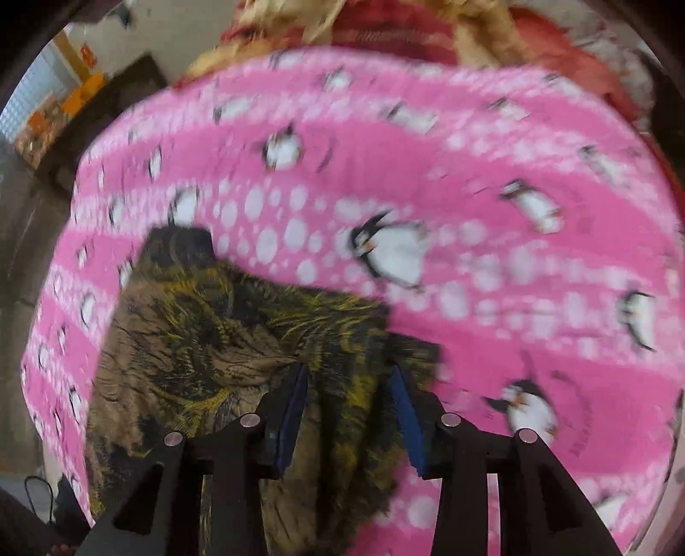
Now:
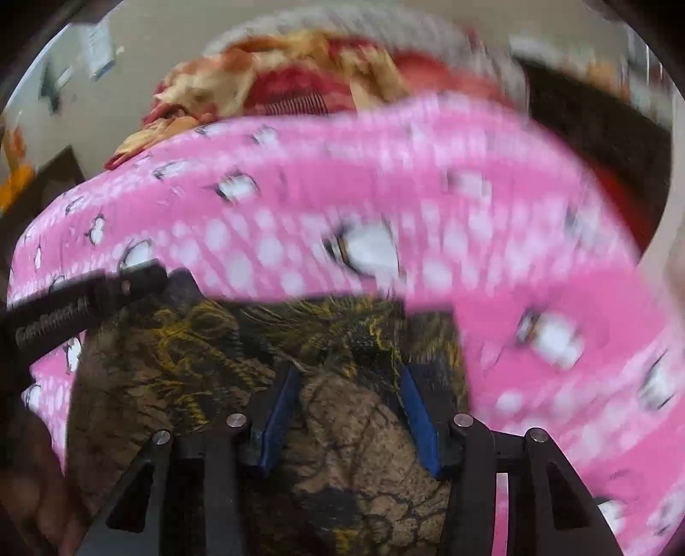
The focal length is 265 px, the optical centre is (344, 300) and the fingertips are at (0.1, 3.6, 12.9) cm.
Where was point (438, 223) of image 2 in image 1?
[476, 246]
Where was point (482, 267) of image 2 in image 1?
[502, 313]
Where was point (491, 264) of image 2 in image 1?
[512, 314]
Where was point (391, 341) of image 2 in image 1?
[360, 346]
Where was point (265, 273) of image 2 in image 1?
[286, 254]
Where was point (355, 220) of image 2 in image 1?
[389, 216]
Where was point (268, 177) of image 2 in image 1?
[317, 146]
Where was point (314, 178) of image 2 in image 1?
[364, 156]
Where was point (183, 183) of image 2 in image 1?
[236, 132]
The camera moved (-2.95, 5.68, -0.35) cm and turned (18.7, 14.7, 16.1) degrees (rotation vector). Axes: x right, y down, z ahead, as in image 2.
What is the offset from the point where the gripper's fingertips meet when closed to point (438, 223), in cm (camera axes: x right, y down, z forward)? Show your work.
In image 1: (476, 246)
Lens distortion: noticeable, but triangulation still works here
Corrected for the turn = (476, 246) rotated by (-18.7, -14.7, -16.1) degrees = (391, 312)
Parallax in y = 312 − 223 = 89 px
Pixels from centre = 312 − 300 = 12 px
Depth = (focal length × move down − pixels from centre × move ahead) / parallax = (265 × 5.68 − 12 × (-0.35)) / 89 = (1505.2 − (-4.2)) / 89 = 1509.4 / 89 = 17.0 cm
Right of the camera ≈ 6.5 cm
Down from the camera ≈ -5.4 cm
Offset = (right, down, depth) − fingertips = (6.5, -5.4, 17.0) − (0.1, 3.6, 12.9) = (6.4, -9.0, 4.1) cm
Is that point where the fingertips would close? no
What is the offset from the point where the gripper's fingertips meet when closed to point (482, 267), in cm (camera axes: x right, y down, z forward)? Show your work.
In image 1: (502, 313)
Lens distortion: noticeable, but triangulation still works here
Corrected for the turn = (502, 313) rotated by (-18.7, -14.7, -16.1) degrees = (435, 363)
Parallax in y = 363 − 267 = 96 px
Pixels from centre = 363 − 300 = 63 px
Depth = (focal length × move down − pixels from centre × move ahead) / parallax = (265 × 5.68 − 63 × (-0.35)) / 96 = (1505.2 − (-22.05)) / 96 = 1527.25 / 96 = 15.9 cm
Right of the camera ≈ 9.2 cm
Down from the camera ≈ -2.3 cm
Offset = (right, down, depth) − fingertips = (9.2, -2.3, 15.9) − (0.1, 3.6, 12.9) = (9.1, -5.9, 3.0) cm
Is that point where the fingertips would close? no
